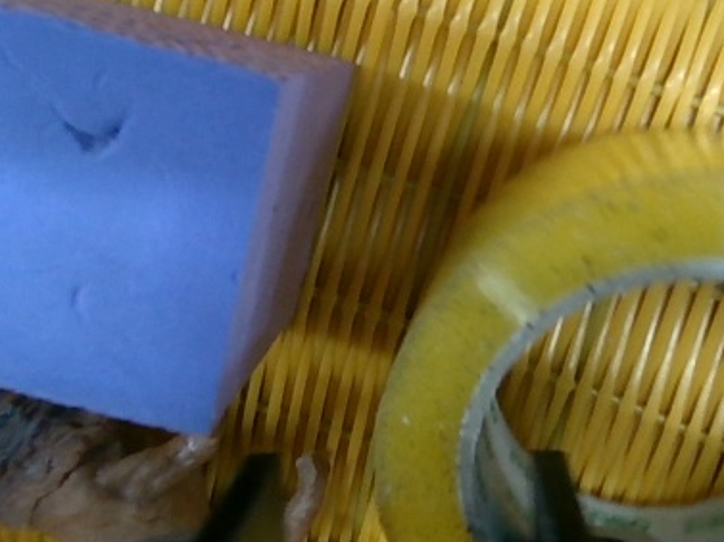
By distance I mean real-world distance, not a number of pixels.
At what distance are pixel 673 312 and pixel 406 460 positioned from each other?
0.073 metres

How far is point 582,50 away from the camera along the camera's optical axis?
0.491 ft

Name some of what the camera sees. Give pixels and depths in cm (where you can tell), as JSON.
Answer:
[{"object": "purple cube", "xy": [87, 198], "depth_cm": 11.7}, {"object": "yellowish translucent ring-shaped roll", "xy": [707, 385]}]

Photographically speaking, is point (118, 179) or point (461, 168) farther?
point (461, 168)

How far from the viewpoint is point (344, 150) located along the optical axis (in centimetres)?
16.8

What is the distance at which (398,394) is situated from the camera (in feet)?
0.422

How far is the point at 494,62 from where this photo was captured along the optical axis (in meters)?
0.154

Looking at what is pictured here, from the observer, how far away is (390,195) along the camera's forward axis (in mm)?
169

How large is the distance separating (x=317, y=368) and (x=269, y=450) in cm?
2.5

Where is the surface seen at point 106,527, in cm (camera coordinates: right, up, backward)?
(-5.5, -5.6, -17.4)

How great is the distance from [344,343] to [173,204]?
0.075m

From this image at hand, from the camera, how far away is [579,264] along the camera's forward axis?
113mm

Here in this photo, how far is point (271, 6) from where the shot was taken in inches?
6.32

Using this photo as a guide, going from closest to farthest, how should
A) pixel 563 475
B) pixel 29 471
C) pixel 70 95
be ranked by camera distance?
pixel 70 95, pixel 563 475, pixel 29 471

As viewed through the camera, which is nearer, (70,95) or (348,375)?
(70,95)

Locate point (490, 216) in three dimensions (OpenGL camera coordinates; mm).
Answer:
(24, 10, -138)

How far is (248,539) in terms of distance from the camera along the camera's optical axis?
143mm
